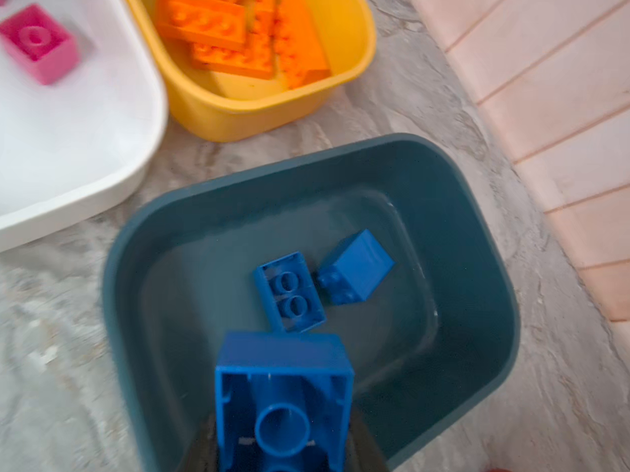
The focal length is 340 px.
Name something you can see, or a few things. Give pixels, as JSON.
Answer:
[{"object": "blue oblong brick", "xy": [283, 410]}]

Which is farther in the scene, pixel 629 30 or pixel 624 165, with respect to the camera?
pixel 624 165

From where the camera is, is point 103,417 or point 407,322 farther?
point 407,322

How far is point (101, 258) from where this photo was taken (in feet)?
0.65

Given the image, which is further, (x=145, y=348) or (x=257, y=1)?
(x=257, y=1)

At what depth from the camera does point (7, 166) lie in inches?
7.26

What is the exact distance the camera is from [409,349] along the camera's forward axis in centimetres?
27.6

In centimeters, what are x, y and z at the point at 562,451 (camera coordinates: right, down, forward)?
(21.5, 17.8, 32.8)

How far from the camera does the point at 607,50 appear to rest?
338 millimetres

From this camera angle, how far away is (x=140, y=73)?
0.582 ft

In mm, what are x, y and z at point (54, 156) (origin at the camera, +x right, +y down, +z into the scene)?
(-167, -48, 197)

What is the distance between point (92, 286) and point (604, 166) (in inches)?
18.51

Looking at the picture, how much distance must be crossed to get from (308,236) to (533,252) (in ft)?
0.83

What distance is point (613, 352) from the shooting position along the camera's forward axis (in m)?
0.39

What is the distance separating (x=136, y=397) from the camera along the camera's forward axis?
0.453ft

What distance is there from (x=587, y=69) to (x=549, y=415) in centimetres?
30.1

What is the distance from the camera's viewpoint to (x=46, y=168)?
0.634ft

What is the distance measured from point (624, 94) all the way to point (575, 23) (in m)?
0.07
